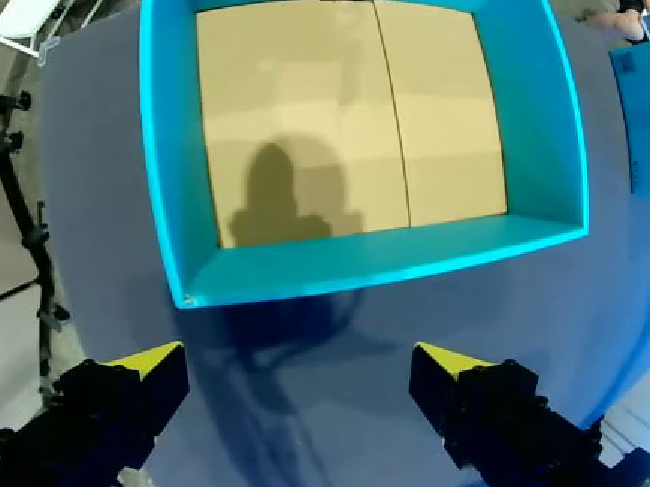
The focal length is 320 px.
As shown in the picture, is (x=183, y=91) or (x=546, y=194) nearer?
(x=183, y=91)

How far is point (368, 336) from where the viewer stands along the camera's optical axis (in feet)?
1.232

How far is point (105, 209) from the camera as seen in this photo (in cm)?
30.6

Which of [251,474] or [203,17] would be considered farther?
[251,474]

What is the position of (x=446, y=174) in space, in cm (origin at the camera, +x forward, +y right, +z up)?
(34.6, 14.3, 8.0)

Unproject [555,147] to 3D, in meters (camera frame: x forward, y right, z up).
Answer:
(0.255, 0.244, 0.096)

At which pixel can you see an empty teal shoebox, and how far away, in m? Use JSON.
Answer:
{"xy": [363, 274], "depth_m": 0.215}

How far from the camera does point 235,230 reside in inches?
12.86

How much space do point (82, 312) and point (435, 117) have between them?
51.1cm

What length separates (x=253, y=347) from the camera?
359 millimetres

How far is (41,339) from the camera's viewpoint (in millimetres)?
1023

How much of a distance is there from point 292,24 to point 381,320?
36.2 cm

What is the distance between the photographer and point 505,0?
240mm

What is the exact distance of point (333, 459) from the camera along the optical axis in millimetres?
413

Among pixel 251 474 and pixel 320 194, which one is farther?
pixel 251 474

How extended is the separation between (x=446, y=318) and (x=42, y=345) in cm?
171.9

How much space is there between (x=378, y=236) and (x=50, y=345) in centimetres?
164.0

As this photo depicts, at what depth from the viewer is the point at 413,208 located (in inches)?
13.71
